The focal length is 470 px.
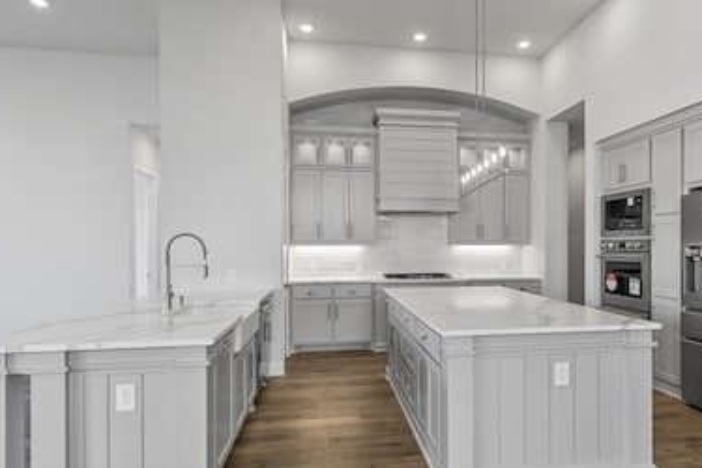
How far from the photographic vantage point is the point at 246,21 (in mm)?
4568

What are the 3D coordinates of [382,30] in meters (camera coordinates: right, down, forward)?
(0.38, -2.21, 5.24)

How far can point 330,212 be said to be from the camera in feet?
19.4

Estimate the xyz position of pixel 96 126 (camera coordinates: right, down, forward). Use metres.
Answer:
(-2.98, -1.27, 6.07)

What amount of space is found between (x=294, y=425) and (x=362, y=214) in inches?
122

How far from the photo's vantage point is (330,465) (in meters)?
2.68

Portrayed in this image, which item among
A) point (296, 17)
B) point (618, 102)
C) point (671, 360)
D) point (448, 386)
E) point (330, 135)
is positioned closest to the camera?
point (448, 386)

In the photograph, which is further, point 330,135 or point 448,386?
point 330,135

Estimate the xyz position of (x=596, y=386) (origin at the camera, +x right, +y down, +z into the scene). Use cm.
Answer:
(127, 79, 228)

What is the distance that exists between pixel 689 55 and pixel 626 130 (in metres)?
0.85

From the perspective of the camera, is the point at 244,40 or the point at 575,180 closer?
the point at 244,40

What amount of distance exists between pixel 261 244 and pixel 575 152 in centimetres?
422

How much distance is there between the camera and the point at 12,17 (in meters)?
5.24

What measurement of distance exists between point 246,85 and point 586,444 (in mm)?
3971

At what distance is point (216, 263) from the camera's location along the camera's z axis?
14.8 ft

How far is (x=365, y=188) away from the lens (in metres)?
5.93

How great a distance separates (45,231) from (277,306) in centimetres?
328

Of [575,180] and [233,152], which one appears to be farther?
[575,180]

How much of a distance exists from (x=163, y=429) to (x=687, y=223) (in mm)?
3557

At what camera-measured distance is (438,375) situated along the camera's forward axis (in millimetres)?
2379

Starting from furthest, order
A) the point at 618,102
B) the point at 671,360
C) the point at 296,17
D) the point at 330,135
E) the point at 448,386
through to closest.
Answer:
the point at 330,135 > the point at 296,17 > the point at 618,102 > the point at 671,360 > the point at 448,386

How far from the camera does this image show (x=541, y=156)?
19.1ft

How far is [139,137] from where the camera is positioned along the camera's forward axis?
21.1ft
